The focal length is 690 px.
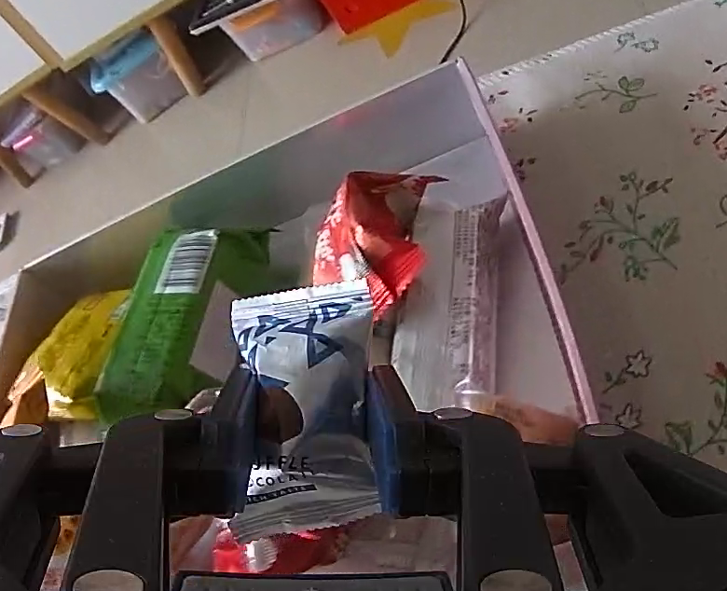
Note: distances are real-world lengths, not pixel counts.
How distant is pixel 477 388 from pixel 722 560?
156mm

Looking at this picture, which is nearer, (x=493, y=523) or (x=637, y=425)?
(x=493, y=523)

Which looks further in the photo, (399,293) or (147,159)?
(147,159)

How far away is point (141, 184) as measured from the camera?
1.08 meters

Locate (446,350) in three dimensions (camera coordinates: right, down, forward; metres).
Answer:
(0.027, 0.018, 0.222)

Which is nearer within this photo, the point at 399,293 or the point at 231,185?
the point at 399,293

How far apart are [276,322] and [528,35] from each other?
797mm

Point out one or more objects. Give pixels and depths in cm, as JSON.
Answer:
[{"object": "white-and-blue chocolate packet", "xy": [305, 366], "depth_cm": 12.7}]

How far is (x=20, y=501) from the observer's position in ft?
0.24

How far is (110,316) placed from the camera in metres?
0.31

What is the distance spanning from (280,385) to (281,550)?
0.07 m

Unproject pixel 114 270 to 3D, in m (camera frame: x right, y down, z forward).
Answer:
(-0.127, -0.011, 0.340)

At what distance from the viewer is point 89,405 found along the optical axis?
27.4 cm

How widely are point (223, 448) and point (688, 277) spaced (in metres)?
0.19

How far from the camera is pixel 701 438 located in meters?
0.19

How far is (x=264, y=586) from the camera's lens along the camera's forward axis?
2.38 inches

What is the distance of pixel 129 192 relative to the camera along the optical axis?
3.552ft

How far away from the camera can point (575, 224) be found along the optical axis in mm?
258
